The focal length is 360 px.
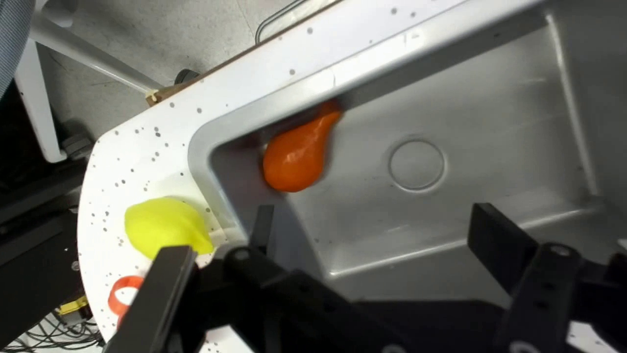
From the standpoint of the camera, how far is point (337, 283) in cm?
30.5

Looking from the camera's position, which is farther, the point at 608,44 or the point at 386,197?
the point at 386,197

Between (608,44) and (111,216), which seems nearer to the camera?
(608,44)

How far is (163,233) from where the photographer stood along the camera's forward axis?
0.21 meters

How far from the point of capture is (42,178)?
2.750 ft

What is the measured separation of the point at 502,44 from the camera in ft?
0.74

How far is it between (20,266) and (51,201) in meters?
0.17

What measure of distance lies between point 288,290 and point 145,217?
159mm

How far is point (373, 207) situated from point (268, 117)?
127 mm

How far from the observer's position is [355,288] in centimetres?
29.0

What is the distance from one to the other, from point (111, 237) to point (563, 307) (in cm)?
28.0

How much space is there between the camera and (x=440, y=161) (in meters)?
0.26

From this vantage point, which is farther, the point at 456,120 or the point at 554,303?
the point at 456,120

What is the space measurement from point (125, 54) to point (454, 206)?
0.85m

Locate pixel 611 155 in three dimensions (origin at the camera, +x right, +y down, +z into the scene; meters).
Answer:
(0.181, -0.014, 0.219)

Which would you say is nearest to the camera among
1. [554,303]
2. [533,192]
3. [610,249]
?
[554,303]

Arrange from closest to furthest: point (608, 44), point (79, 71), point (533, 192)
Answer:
point (608, 44) → point (533, 192) → point (79, 71)

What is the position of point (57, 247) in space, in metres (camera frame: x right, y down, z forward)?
(-0.659, 0.180, 0.924)

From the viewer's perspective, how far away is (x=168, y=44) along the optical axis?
0.81m

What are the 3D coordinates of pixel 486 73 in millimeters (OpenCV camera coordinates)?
(113, -68, 235)

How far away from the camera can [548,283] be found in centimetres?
8.8

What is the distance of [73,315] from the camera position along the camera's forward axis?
1.07m

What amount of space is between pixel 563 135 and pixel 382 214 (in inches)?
5.26
